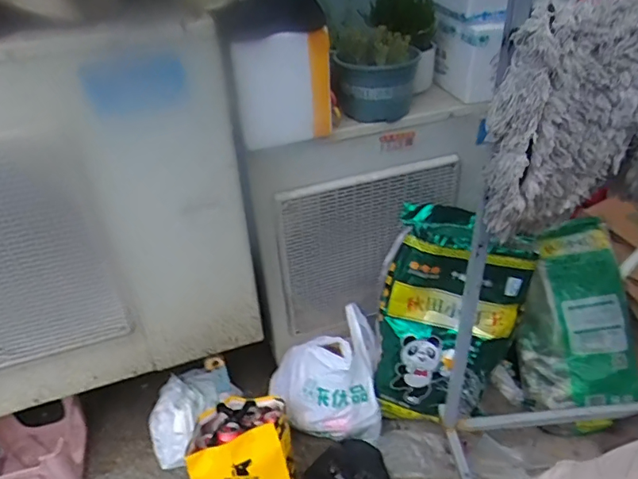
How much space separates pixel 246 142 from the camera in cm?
110.6

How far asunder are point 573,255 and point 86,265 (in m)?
1.299

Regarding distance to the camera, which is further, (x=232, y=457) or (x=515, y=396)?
(x=515, y=396)

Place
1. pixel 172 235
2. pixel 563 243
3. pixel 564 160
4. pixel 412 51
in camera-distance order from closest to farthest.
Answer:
pixel 564 160
pixel 172 235
pixel 412 51
pixel 563 243

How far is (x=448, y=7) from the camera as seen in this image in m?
1.474

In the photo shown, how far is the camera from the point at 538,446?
1314mm

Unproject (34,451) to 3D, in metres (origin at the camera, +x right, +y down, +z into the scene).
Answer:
(-0.843, 0.629, 1.454)

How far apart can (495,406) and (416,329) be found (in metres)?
0.410

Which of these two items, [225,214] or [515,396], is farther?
[515,396]

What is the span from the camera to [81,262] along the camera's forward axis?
40.83 inches

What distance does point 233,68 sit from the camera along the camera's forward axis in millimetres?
1010

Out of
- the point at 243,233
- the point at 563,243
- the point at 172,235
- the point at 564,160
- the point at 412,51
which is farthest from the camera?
the point at 563,243

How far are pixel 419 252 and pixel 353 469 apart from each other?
0.572 metres

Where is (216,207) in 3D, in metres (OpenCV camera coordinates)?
(-0.227, -0.071, 1.084)

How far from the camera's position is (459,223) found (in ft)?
4.469

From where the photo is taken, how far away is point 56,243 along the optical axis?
0.997 meters

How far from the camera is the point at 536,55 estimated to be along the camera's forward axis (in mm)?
754

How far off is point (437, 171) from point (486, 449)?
0.771 metres

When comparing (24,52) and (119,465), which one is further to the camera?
(119,465)

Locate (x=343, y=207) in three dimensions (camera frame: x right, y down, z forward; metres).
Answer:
(0.066, -0.087, 1.329)

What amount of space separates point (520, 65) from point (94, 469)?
4.827 ft

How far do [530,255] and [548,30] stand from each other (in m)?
0.640

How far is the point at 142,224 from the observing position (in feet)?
3.381
